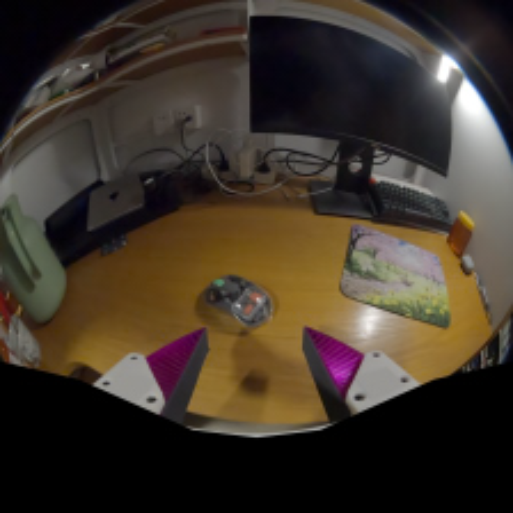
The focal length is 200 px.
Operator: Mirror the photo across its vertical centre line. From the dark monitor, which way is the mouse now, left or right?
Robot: right
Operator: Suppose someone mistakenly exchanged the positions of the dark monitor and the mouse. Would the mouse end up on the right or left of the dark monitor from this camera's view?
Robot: right
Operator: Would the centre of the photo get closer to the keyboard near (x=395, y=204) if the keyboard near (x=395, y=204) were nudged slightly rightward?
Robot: no
